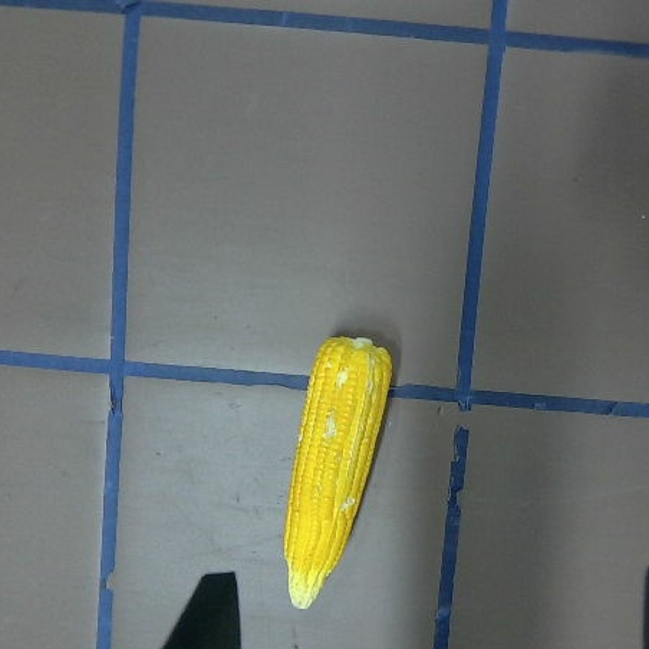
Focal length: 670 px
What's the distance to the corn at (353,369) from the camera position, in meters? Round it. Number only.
0.41

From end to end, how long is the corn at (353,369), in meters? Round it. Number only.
0.18

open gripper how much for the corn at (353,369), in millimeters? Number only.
46

